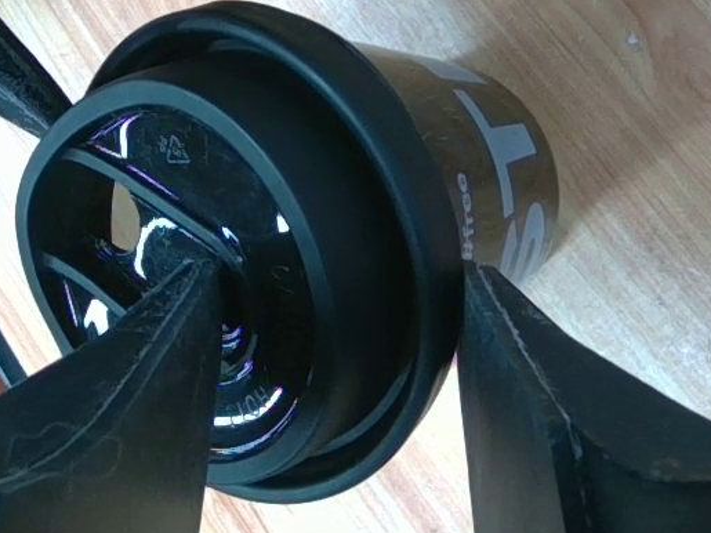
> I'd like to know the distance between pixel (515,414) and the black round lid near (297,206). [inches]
About 2 inches, straight-line.
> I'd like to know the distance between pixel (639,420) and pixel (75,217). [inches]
About 4 inches, straight-line.
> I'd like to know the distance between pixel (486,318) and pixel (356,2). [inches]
About 6 inches, straight-line.
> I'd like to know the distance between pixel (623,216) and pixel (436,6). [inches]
About 3 inches, straight-line.
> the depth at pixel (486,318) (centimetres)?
Depth: 12 centimetres.
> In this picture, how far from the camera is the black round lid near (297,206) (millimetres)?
129 millimetres from the camera.
